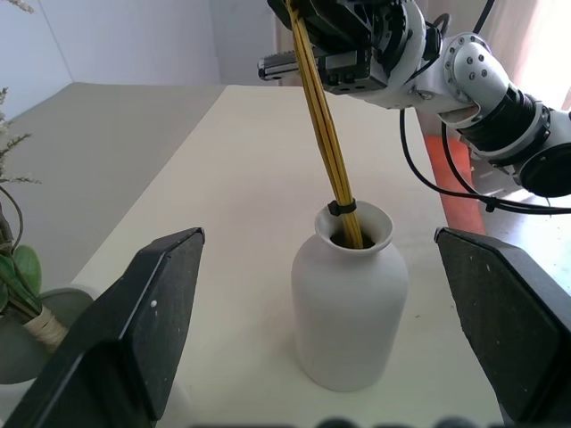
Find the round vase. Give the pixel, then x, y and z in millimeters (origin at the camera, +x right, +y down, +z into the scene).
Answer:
(347, 298), at (36, 48, 206)

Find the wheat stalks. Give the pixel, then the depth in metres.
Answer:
(324, 135), 0.177 metres

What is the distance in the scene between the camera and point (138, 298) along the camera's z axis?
6.4 cm

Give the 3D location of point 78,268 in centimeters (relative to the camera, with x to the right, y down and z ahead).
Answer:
(-22.2, 5.7, 37.3)

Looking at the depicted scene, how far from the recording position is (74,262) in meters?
0.381

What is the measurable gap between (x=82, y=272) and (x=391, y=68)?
35.4 centimetres

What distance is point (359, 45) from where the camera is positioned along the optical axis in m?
0.190

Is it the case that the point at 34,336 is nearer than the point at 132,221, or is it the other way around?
the point at 34,336

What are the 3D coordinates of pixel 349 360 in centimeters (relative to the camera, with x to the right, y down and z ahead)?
(4.3, 10.0, 24.1)

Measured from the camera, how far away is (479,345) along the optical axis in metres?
0.081

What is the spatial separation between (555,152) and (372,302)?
222 millimetres

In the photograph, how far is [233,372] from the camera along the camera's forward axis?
28.1cm

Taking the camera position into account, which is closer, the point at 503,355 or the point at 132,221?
the point at 503,355

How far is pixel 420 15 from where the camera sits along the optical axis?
21.0 centimetres

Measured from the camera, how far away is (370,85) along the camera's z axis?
211 mm

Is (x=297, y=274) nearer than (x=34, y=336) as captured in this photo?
No

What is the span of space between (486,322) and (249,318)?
262mm

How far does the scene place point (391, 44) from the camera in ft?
0.675

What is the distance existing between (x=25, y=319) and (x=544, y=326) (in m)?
0.201
